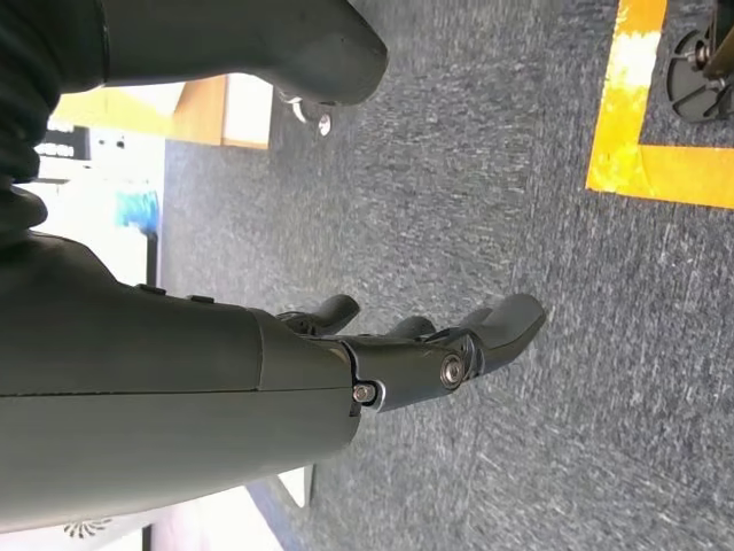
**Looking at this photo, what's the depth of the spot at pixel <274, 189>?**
around 144 centimeters

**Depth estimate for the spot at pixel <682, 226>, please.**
around 49 centimeters

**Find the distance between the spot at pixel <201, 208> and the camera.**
around 213 centimeters

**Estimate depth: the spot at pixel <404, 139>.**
around 90 centimeters

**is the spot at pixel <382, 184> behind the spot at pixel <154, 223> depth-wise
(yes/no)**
no

